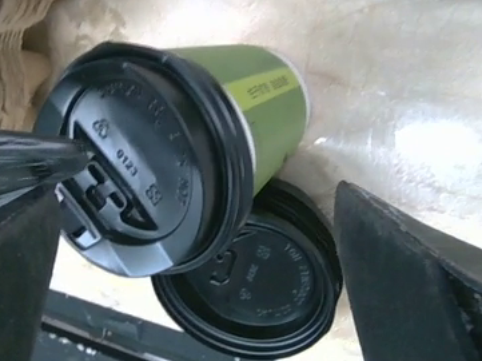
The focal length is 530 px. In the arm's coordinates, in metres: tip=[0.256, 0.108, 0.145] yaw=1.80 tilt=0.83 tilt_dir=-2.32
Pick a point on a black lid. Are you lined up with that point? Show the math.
Black lid: at (159, 199)
Where the gripper would land if lowered vertically: (235, 172)
Offset right in the picture ≈ -0.024 m
Offset up in the picture ≈ -0.012 m
Picture right, in the arm's axes = (cos(yaw), sin(yaw)) = (cos(1.80), sin(1.80)) = (-0.227, 0.974)
Picture up, in the arm's axes = (-sin(yaw), cos(yaw)) = (-0.974, -0.227)
Move = offset right * picture right + offset up * picture up = -0.024 * (-0.227, 0.974) + (-0.012) * (-0.974, -0.227) = (0.017, -0.021) m
Goal = tip + move = (0.256, 0.108) + (0.017, -0.021) = (0.273, 0.087) m
Distance to move = sqrt(0.017^2 + (-0.021)^2) = 0.027 m
Lined up (within 0.02 m)? 0.027 >= 0.02, so no
